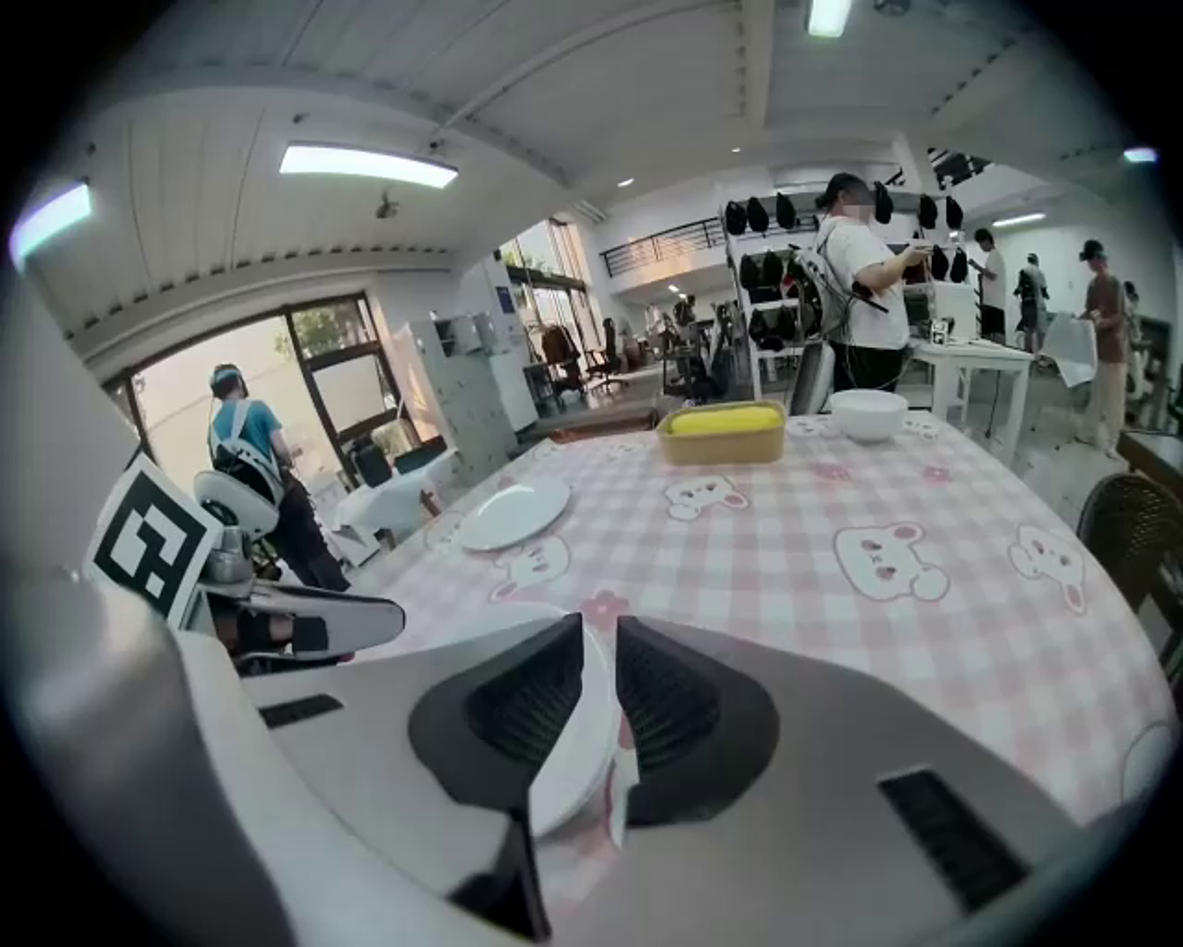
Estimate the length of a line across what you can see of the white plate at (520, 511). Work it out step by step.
Actual span ≈ 16.5 cm
Edge pixels: (459, 541), (568, 487)
Span in pixels = sqrt((568 - 459)^2 + (541 - 487)^2) = 122 px
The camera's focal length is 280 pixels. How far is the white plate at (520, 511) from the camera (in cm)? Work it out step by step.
Distance from the camera = focal length * actual span / span in pixels = 280 * 16.5 / 122 = 37.9 cm
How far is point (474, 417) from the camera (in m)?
3.085
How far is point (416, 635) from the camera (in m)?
0.205
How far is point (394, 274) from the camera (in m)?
2.435
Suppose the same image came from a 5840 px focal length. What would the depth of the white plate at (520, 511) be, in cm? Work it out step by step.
Distance from the camera = focal length * actual span / span in pixels = 5840 * 16.5 / 122 = 789.8 cm
